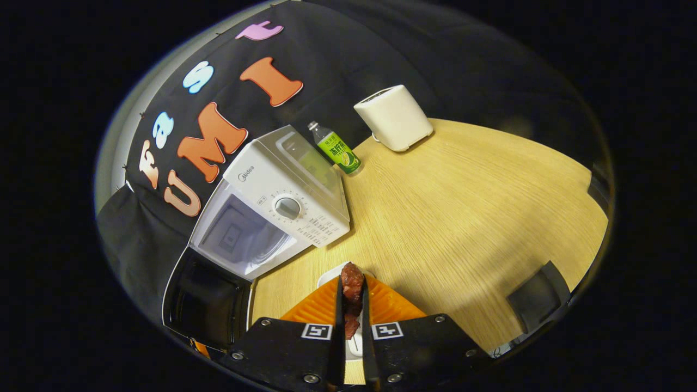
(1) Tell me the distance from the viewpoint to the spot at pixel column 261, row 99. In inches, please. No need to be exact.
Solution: Approximately 22 in
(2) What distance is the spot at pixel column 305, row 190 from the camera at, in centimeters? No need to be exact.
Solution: Approximately 25 cm
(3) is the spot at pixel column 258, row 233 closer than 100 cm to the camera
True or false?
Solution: True
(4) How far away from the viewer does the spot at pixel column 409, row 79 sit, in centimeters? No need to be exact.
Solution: Approximately 56 cm
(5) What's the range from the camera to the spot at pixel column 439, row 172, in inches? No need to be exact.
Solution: Approximately 11 in
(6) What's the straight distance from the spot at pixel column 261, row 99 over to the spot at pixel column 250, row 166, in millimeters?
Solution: Approximately 597 mm
